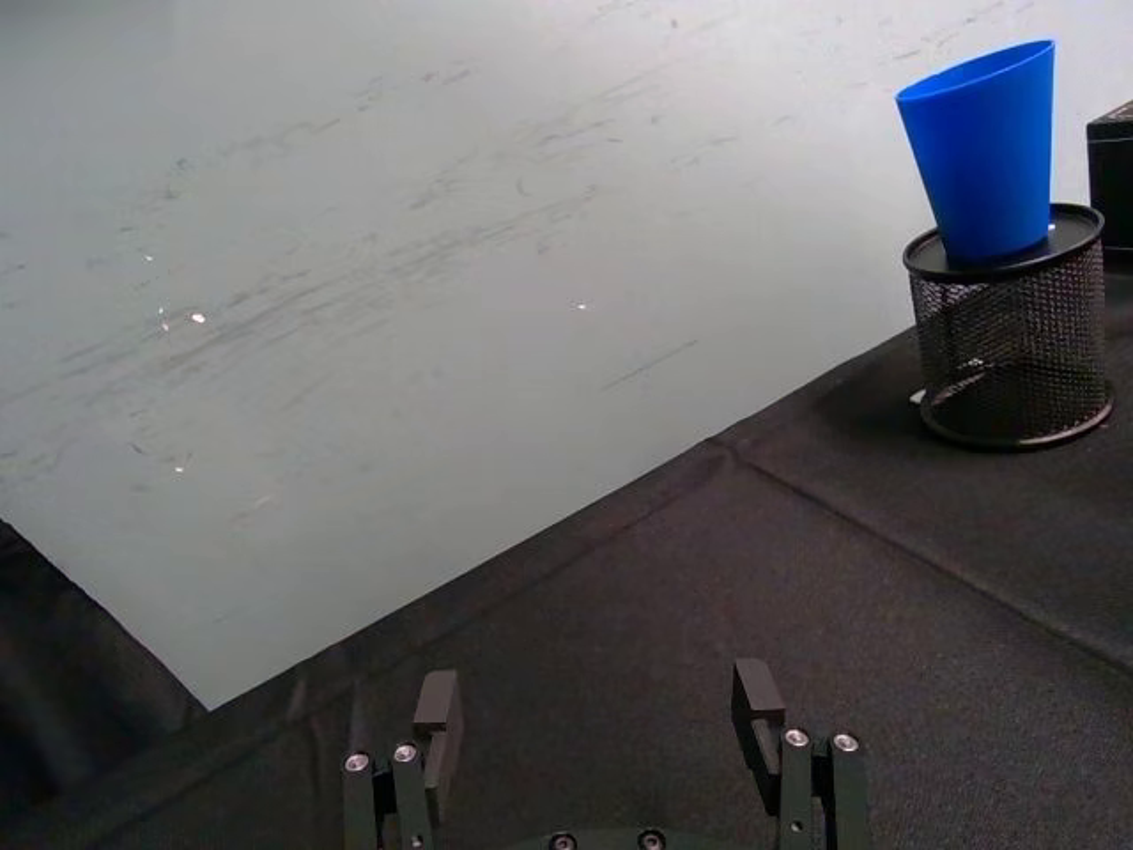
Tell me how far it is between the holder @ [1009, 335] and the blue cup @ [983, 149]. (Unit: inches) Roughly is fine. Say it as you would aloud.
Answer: Three inches.
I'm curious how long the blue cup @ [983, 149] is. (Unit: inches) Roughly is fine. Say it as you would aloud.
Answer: Four inches.
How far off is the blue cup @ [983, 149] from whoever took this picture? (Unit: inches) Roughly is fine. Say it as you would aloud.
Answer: Twelve inches.
